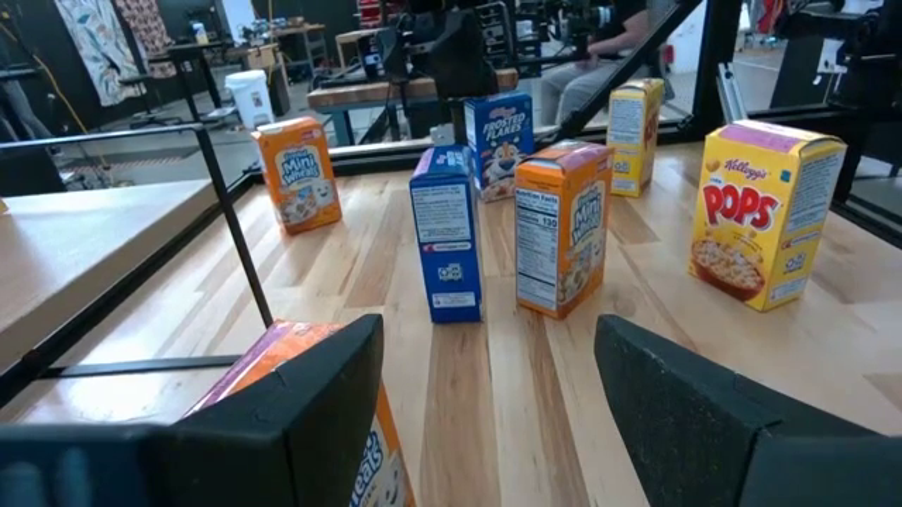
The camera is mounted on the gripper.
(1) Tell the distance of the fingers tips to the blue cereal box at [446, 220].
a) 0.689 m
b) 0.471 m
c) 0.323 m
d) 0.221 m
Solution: d)
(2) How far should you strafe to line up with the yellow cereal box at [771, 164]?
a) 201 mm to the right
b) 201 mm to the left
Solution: a)
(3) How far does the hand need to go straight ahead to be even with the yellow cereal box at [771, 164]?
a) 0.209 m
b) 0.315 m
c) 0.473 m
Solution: a)
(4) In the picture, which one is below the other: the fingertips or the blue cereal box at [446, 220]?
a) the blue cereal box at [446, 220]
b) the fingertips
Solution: b)
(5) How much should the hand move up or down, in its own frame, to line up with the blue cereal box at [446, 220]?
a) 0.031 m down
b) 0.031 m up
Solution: a)
